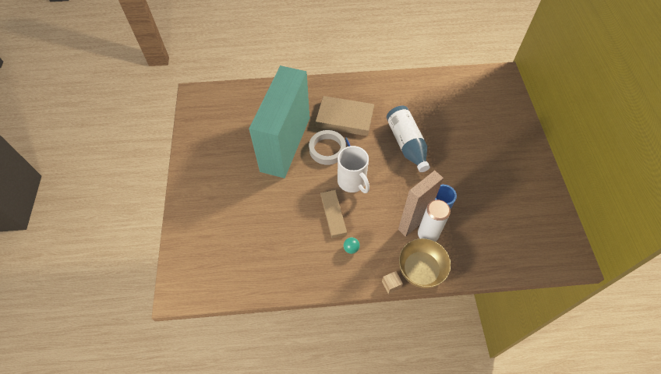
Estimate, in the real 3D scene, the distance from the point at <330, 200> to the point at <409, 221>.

Approx. 21.9 cm.

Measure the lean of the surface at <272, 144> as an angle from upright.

Approx. 0 deg.

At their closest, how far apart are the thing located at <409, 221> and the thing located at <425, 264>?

Approx. 3.1 cm.

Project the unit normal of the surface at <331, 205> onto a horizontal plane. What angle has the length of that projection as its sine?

Approx. 0 deg.

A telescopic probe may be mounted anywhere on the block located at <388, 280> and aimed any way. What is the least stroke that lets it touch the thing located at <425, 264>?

Approx. 1.0 cm.

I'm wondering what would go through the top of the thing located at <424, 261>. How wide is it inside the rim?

Approx. 11.6 cm.

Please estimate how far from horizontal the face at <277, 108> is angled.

Approx. 0 deg.

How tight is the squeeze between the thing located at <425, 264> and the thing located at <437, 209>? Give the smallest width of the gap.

Approx. 1.0 cm.

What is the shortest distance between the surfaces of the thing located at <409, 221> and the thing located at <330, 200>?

Approx. 13.0 cm.

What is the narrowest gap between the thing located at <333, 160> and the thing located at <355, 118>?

Approx. 1.9 cm.

